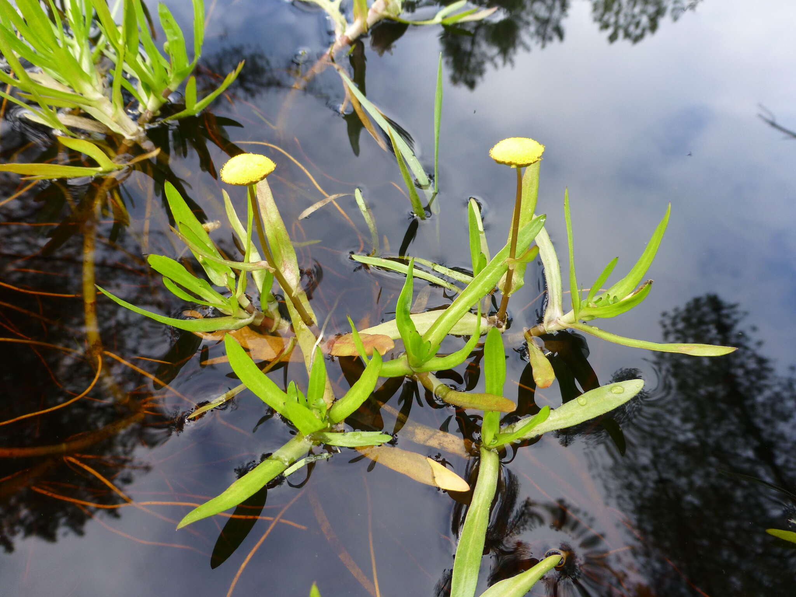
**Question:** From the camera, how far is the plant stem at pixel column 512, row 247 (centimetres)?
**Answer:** 10.5

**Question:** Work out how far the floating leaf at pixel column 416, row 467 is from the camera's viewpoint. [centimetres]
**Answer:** 10.3

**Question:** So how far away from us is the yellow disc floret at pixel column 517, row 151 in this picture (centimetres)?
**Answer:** 9.2

